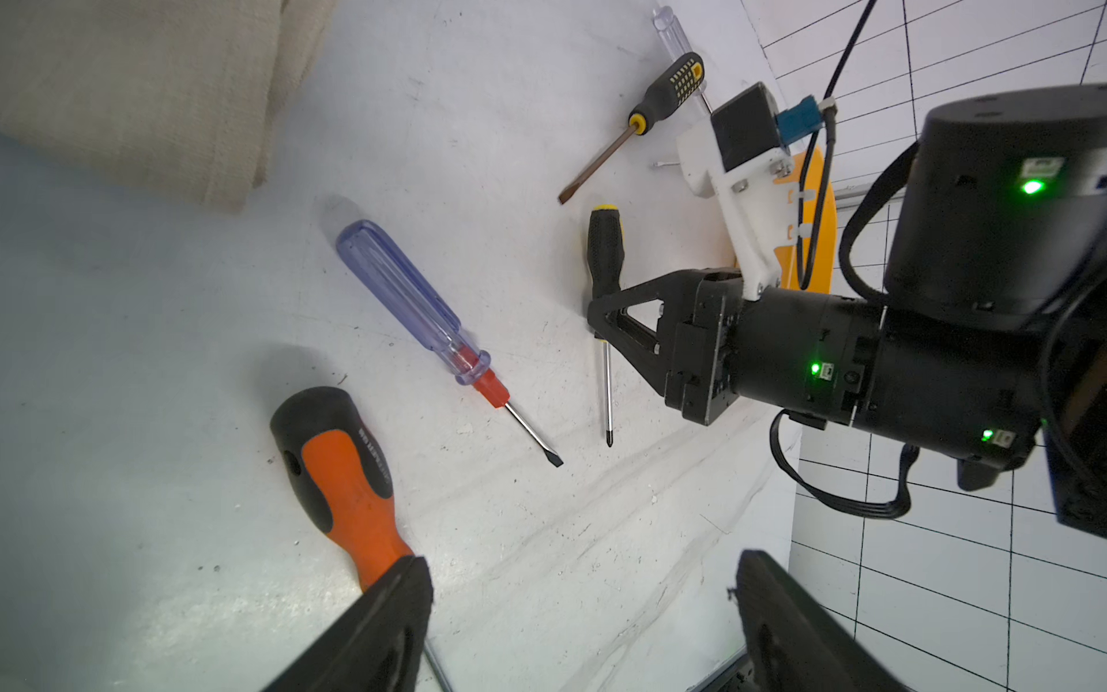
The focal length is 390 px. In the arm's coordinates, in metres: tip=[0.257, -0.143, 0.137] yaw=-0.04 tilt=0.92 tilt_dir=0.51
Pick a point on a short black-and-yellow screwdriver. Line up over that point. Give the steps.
Short black-and-yellow screwdriver: at (670, 90)
Where the gripper would land: (393, 470)
Error right in the picture ≈ 0.213 m
Error up in the picture ≈ 0.227 m
Picture right, in the arm's axes = (cos(yaw), sin(yaw)) = (cos(-0.04), sin(-0.04)) = (0.999, -0.040)
Picture up, in the arm's axes = (-sin(yaw), cos(yaw)) = (0.040, 0.999)
Move = error right × picture right + error up × picture up = 0.213 × (0.999, -0.040) + 0.227 × (0.040, 0.999) = (0.222, 0.218) m
Goal = tip + move = (0.257, -0.143) + (0.222, 0.218) = (0.479, 0.075) m
Length of the move = √(0.222² + 0.218²) = 0.311 m
Lined up to begin with (within 0.02 m)? 0.311 ≥ 0.02, so no
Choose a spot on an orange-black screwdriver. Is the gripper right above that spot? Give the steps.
Orange-black screwdriver: at (340, 477)
Where the gripper would land: (393, 470)
Error right in the picture ≈ -0.021 m
Error up in the picture ≈ 0.004 m
Picture right, in the arm's axes = (cos(yaw), sin(yaw)) = (cos(-0.04), sin(-0.04)) = (0.999, -0.040)
Picture up, in the arm's axes = (-sin(yaw), cos(yaw)) = (0.040, 0.999)
Move = error right × picture right + error up × picture up = -0.021 × (0.999, -0.040) + 0.004 × (0.040, 0.999) = (-0.021, 0.005) m
Goal = tip + move = (0.257, -0.143) + (-0.021, 0.005) = (0.236, -0.138) m
Length of the move = √((-0.021)² + 0.005²) = 0.022 m
Lined up (within 0.02 m)? 0.022 ≥ 0.02, so no
